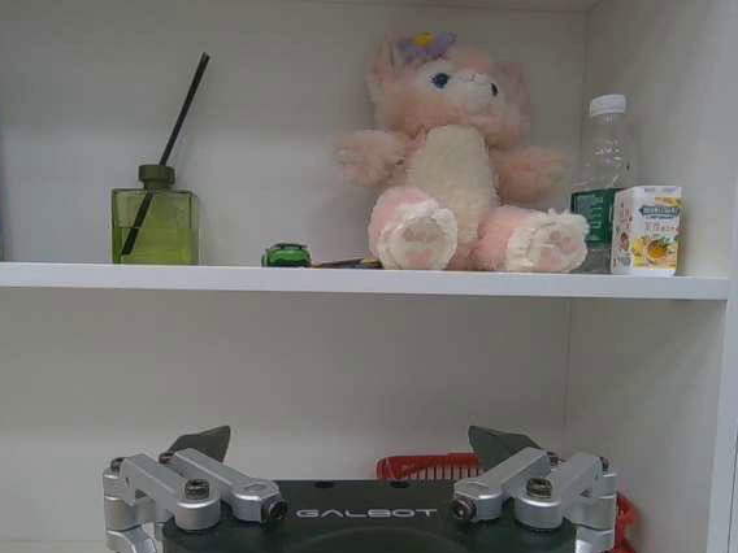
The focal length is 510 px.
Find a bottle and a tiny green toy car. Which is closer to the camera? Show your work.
Bottle: at (156, 214), depth ≈ 57.7 cm
Tiny green toy car: at (286, 253), depth ≈ 45.1 cm
Comparison: 45.1 < 57.7
Closer: tiny green toy car
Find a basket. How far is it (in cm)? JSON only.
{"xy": [456, 466], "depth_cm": 64.3}
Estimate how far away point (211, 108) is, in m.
0.60
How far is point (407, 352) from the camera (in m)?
0.64
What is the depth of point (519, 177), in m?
0.53
